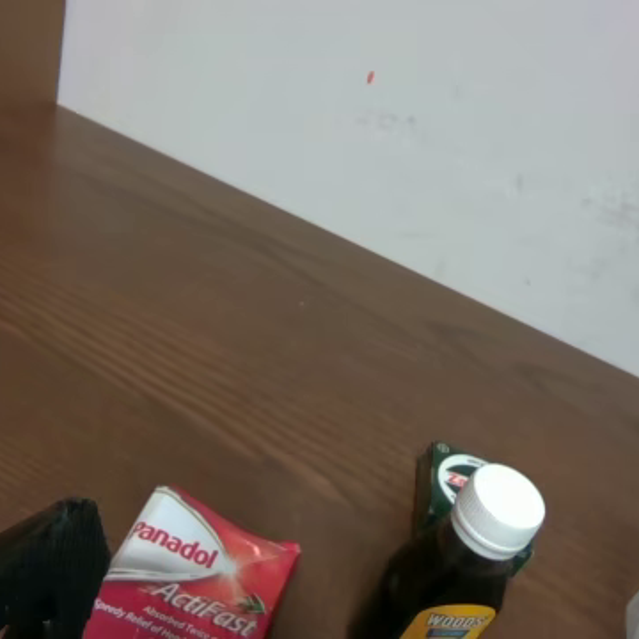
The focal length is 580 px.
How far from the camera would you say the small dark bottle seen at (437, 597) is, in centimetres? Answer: From the lens, the small dark bottle seen at (437, 597) is about 22 cm away.
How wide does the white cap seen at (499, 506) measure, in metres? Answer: For the white cap seen at (499, 506), the width is 0.03 m.
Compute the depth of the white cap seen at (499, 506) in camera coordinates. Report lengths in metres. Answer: The white cap seen at (499, 506) lies at roughly 0.20 m from the camera.
